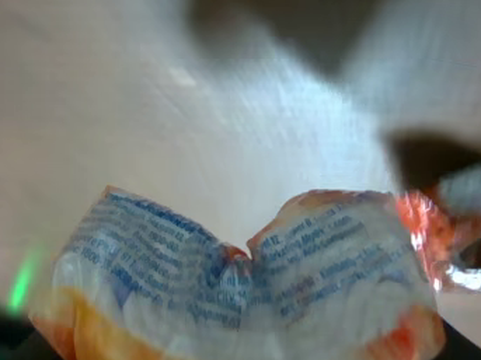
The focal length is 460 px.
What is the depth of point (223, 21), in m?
0.099
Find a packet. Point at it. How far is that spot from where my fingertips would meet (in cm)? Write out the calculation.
Where the fingertips would meet: pixel (224, 296), depth: about 9.5 cm
Packet: pixel (168, 308), depth: about 6.4 cm
Forward = object depth - fingertip depth = 6.4 - 9.5 = -3.1 cm
Right of the fingertips: about -0.8 cm
Down from the fingertips: about -0.9 cm
Total distance = sqrt(forward^2 + right^2 + down^2) = sqrt((-3.1)^2 + (-0.8)^2 + (-0.9)^2) = 3.3 cm
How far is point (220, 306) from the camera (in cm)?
6.6
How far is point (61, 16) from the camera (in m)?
0.105
